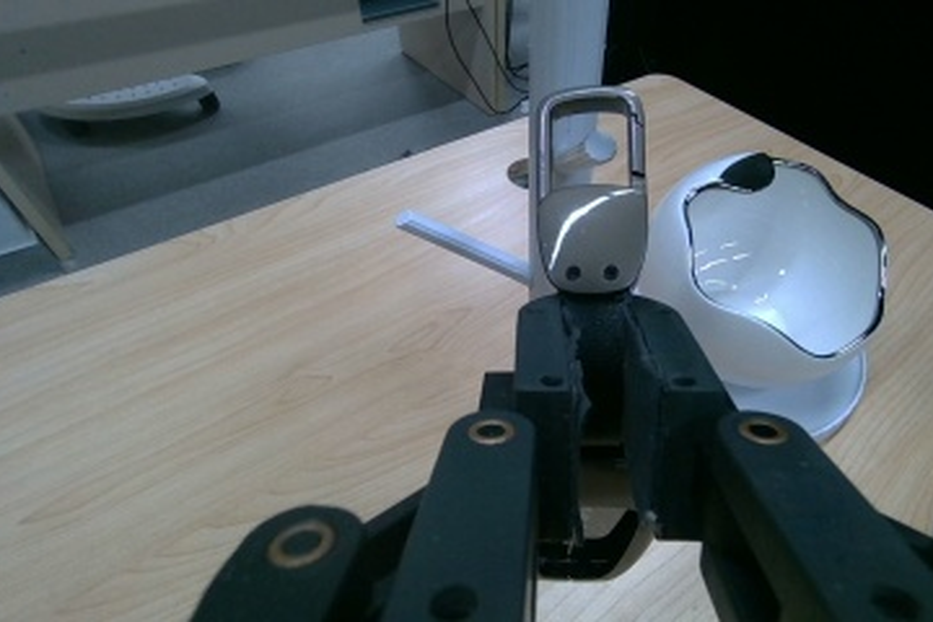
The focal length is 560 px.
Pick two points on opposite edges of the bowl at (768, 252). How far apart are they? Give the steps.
True size ≈ 12.4 cm
Edge pixels: (680, 182), (854, 356)
Size in the image = √((854 − 680)² + (356 − 182)²) = 246 px
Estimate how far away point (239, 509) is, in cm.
27.9
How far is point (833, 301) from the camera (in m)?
0.328
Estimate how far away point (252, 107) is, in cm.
170.7
